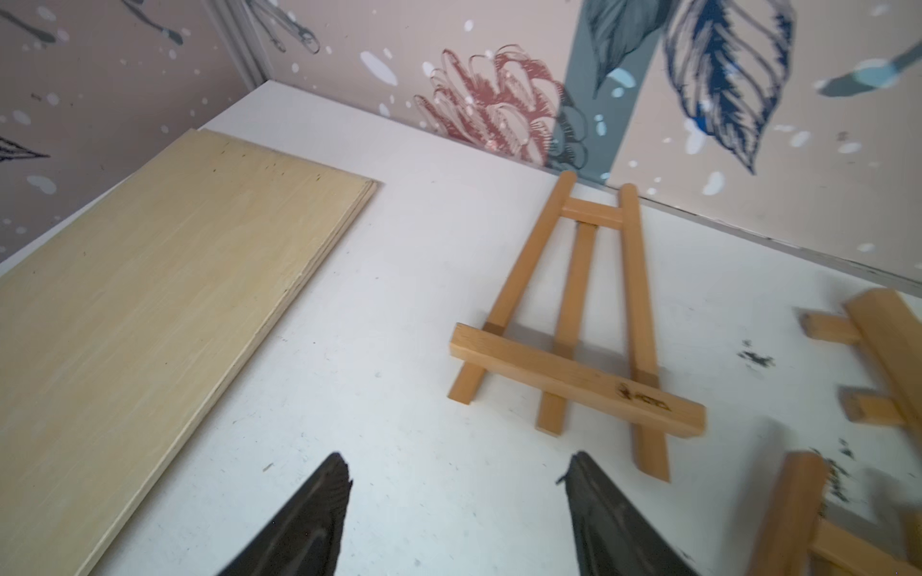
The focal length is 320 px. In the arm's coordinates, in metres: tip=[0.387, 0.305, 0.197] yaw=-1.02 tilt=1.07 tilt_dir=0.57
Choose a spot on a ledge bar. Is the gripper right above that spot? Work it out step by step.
Ledge bar: pixel (664, 406)
Where the gripper would land: (469, 503)
Gap right in the picture: about 0.141 m
Gap up in the picture: about 0.054 m
Picture right, in the arm's axes = (cos(yaw), sin(yaw)) = (cos(-1.02), sin(-1.02)) = (0.523, -0.852)
Picture up, in the arm's axes = (-sin(yaw), cos(yaw)) = (0.852, 0.523)
Move = gap right * picture right + gap up * picture up = 0.141 * (0.523, -0.852) + 0.054 * (0.852, 0.523) = (0.120, -0.092) m
Goal = tip + move = (0.387, 0.305) + (0.120, -0.092) = (0.507, 0.213) m
Distance to move = sqrt(0.120^2 + (-0.092)^2) = 0.151 m
Lined up (within 0.02 m)? 0.151 >= 0.02, so no
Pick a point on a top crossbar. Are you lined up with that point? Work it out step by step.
Top crossbar: pixel (591, 217)
Where the gripper would land: (469, 503)
Gap right in the picture: about 0.136 m
Gap up in the picture: about 0.246 m
Picture right, in the arm's axes = (cos(yaw), sin(yaw)) = (cos(-1.02), sin(-1.02)) = (0.523, -0.852)
Picture up, in the arm's axes = (-sin(yaw), cos(yaw)) = (0.852, 0.523)
Move = gap right * picture right + gap up * picture up = 0.136 * (0.523, -0.852) + 0.246 * (0.852, 0.523) = (0.281, 0.013) m
Goal = tip + move = (0.387, 0.305) + (0.281, 0.013) = (0.668, 0.318) m
Distance to move = sqrt(0.281^2 + 0.013^2) = 0.281 m
Lined up (within 0.02 m)? 0.281 >= 0.02, so no
